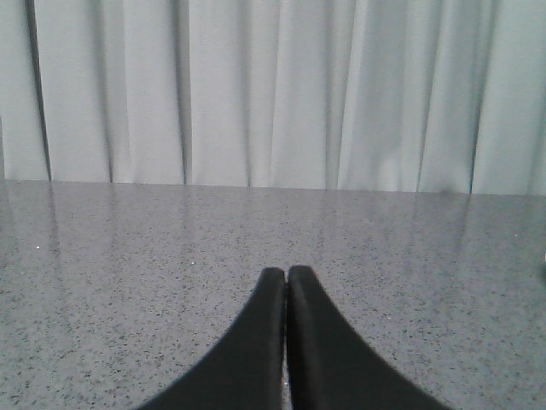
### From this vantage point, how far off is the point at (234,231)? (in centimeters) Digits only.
54.9

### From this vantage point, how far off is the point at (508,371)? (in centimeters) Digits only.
30.4

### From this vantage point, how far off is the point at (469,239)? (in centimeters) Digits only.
54.3

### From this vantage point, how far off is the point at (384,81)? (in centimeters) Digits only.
71.6

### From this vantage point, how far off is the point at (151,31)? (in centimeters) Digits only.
68.9

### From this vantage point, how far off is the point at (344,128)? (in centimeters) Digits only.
72.6

